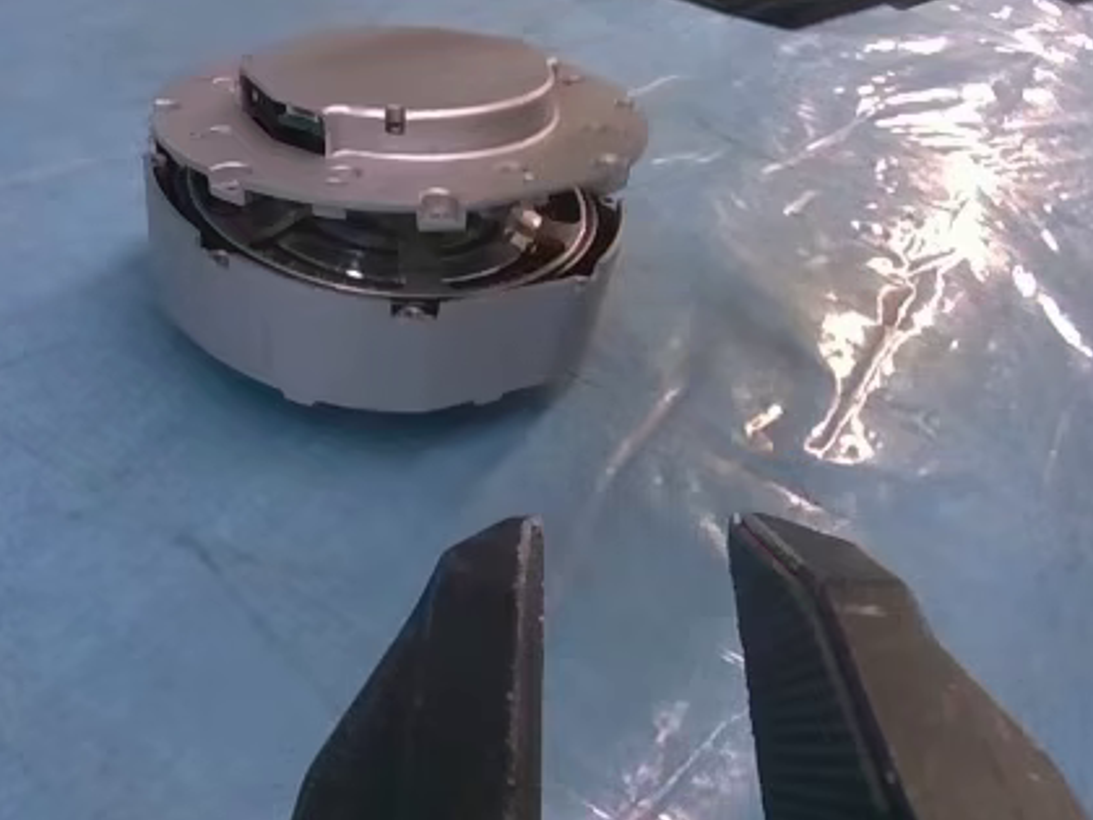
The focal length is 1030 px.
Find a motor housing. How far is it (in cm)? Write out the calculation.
Pixel: (383, 246)
Edges: (149, 219), (620, 219)
Apparent size = 620 - 149 = 471 px
Physical size ≈ 8.7 cm
Depth = focal length * physical size / apparent size = 1030 * 8.7 / 471 = 19.0 cm
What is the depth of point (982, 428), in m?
0.235
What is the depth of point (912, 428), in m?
0.230
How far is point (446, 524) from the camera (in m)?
0.181
